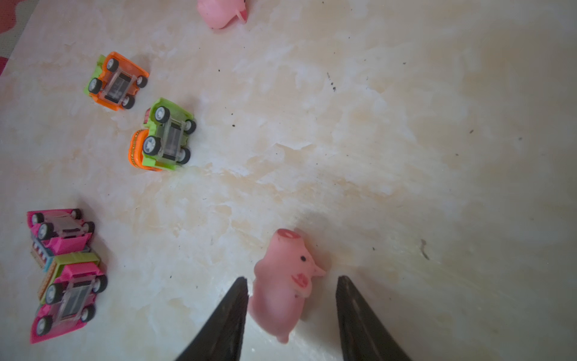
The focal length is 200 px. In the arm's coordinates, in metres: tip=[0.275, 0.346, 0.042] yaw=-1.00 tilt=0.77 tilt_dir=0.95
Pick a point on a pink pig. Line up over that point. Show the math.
Pink pig: pixel (281, 290)
Spot straight below the gripper: (288, 287)
Offset right in the image: about -0.003 m
Offset up in the image: about -0.001 m
Image right, in the arm's axes = (cos(yaw), sin(yaw)) = (cos(-1.00), sin(-1.00)) = (0.540, -0.841)
Image up, in the arm's axes = (-sin(yaw), cos(yaw)) = (0.841, 0.540)
Move = offset right * image right + offset up * image up = -0.003 * (0.540, -0.841) + (-0.001) * (0.841, 0.540) = (-0.002, 0.002) m
New position = tip + move = (0.275, 0.346) + (-0.002, 0.002) = (0.273, 0.348) m
Distance to move = sqrt((-0.002)^2 + 0.002^2) = 0.003 m
Lined up before the move (within 0.02 m)? 0.003 < 0.02, so yes
